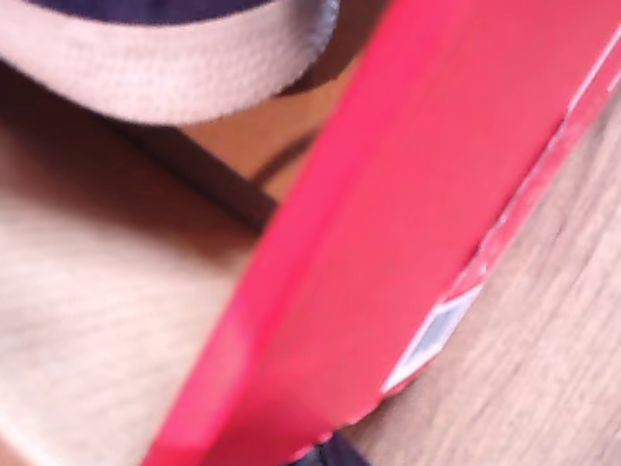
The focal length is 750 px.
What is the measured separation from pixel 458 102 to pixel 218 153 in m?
0.121

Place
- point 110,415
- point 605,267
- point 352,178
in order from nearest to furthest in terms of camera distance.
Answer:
1. point 352,178
2. point 110,415
3. point 605,267

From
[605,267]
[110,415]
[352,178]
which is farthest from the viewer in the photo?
[605,267]

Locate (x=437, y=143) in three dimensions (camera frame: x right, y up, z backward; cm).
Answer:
(1.4, 1.0, -8.3)

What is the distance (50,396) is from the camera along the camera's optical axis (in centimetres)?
9.2

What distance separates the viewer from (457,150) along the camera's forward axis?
0.090 m

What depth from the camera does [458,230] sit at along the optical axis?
0.378ft

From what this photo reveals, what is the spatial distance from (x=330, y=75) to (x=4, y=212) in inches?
3.66

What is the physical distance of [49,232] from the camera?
0.128 meters

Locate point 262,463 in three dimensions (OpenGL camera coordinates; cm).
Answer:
(-0.7, -3.1, -10.0)

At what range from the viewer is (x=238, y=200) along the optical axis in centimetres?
19.4

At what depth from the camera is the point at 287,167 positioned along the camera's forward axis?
0.190 meters

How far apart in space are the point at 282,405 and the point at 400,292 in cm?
2.6

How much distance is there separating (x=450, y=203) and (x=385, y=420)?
0.346 feet

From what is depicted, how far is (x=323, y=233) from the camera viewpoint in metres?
0.072

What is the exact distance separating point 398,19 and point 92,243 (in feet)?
0.267

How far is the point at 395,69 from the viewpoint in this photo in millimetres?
69

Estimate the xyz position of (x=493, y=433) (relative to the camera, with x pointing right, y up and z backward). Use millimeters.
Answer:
(44, -49, -181)

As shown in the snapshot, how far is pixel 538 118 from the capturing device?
0.115 meters

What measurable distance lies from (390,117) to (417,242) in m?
0.033

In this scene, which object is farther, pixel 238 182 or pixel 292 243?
pixel 238 182

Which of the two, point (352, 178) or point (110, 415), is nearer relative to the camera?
point (352, 178)

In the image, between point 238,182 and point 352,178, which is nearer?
point 352,178
